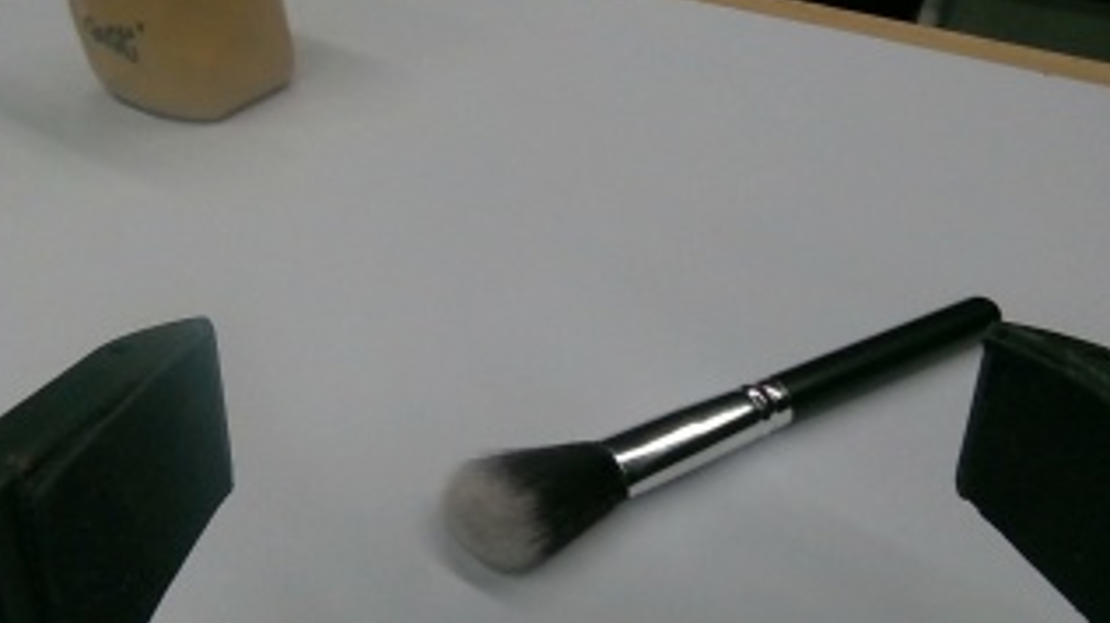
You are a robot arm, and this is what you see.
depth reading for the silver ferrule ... 16.1 cm
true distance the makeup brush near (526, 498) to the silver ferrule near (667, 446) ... 3.4 cm
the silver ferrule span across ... 1.2 cm
